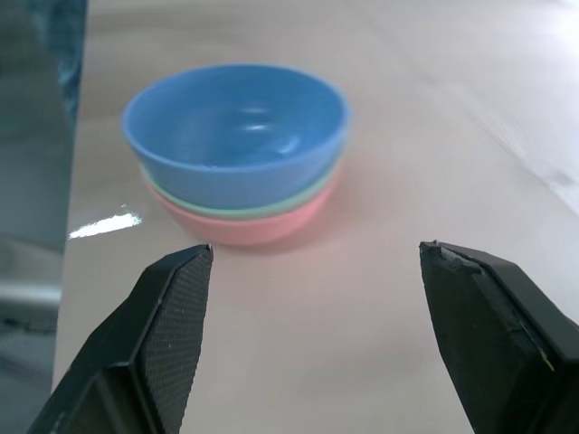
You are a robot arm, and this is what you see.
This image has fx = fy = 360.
distance the spot at pixel (346, 231) to the spot at pixel (450, 139) (cm) = 16.8
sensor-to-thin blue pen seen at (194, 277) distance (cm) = no thin blue pen in view
the pink bowl seen at (252, 226) distance from viewpoint (cm) = 21.7
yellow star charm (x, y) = yellow star charm not visible
the green bowl seen at (299, 198) observed depth (cm) = 21.6
the spot at pixel (550, 224) camera distance (cm) = 27.3
